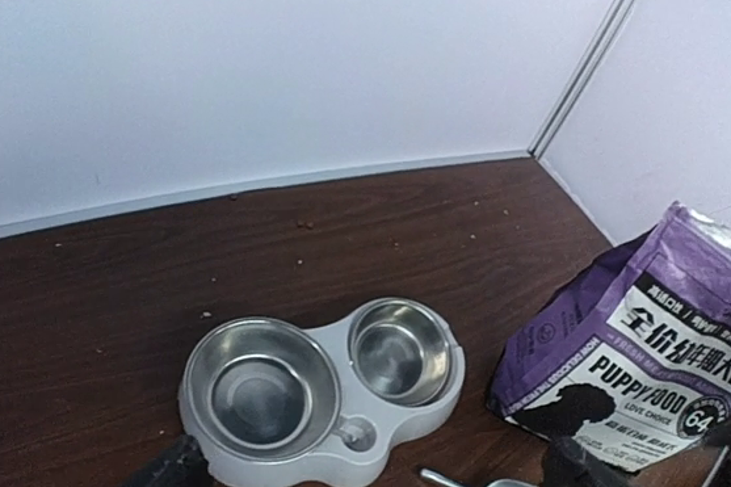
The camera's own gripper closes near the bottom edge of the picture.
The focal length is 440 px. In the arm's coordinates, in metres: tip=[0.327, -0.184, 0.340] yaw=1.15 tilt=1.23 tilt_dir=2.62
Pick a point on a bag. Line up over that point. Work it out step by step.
Bag: pixel (659, 339)
Where the gripper would land: below the picture
Gap right in the picture ~ 0.285 m
Gap up in the picture ~ 0.140 m
Picture right, in the arm's axes = (cos(yaw), sin(yaw)) = (cos(1.15), sin(1.15)) = (0.408, 0.913)
Picture up, in the arm's axes = (-sin(yaw), cos(yaw)) = (-0.913, 0.408)
Move = gap right * picture right + gap up * picture up = 0.285 * (0.408, 0.913) + 0.140 * (-0.913, 0.408) = (-0.012, 0.317) m
Goal = tip + move = (0.327, -0.184) + (-0.012, 0.317) = (0.315, 0.133) m
Distance to move = sqrt((-0.012)**2 + 0.317**2) = 0.317 m
Lined up before moving (within 0.02 m)? 0.317 >= 0.02, so no
